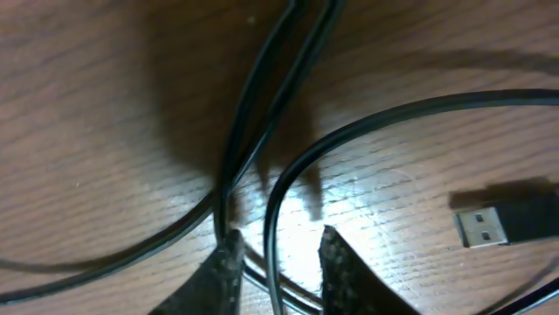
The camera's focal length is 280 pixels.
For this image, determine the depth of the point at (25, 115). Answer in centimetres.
8.9 centimetres.
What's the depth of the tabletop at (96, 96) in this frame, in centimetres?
8.7 centimetres.
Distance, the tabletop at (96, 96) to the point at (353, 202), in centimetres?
9.2 centimetres.
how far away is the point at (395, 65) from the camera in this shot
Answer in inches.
3.3 inches.
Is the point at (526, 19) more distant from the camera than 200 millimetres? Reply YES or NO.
NO.
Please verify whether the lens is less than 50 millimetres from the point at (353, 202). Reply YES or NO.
NO.
